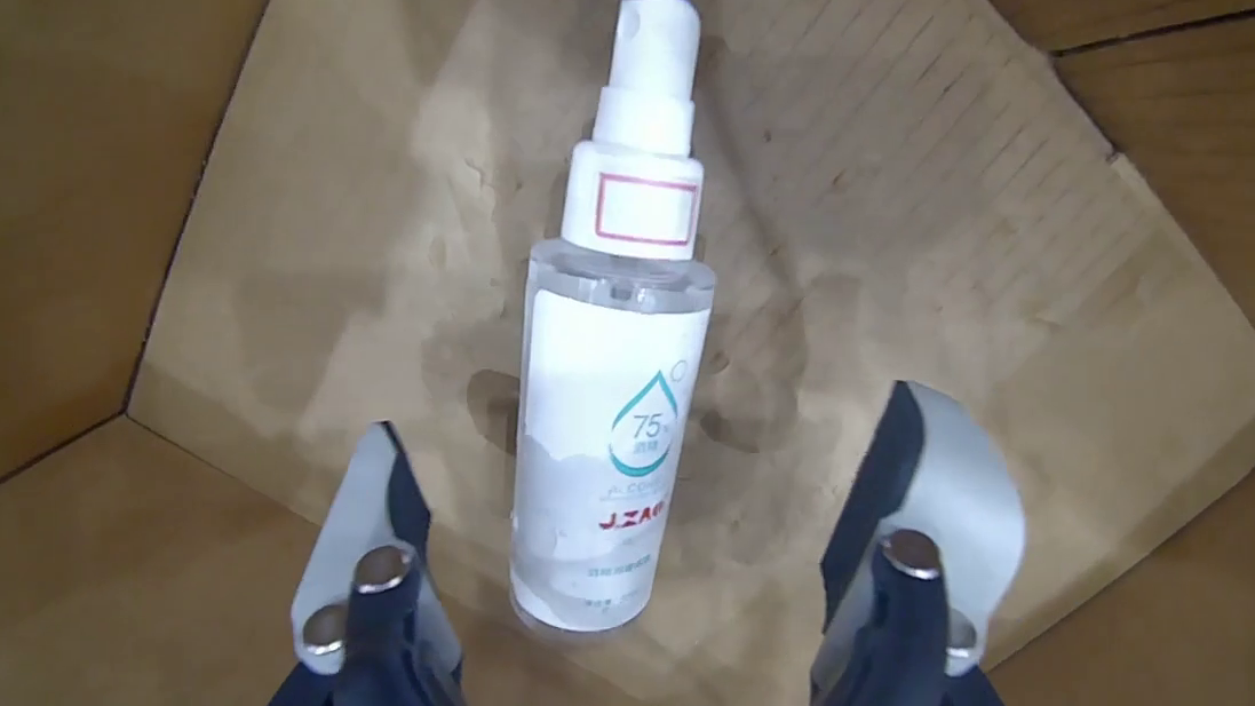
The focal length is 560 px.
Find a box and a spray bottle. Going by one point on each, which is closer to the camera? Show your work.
Box: at (232, 153), depth: about 12.8 cm
Spray bottle: at (613, 346), depth: about 10.1 cm
Depths: 10.1 < 12.8
Closer to the camera: spray bottle
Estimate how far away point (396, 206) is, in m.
0.132
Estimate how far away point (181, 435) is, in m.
0.161
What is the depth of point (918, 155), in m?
0.123
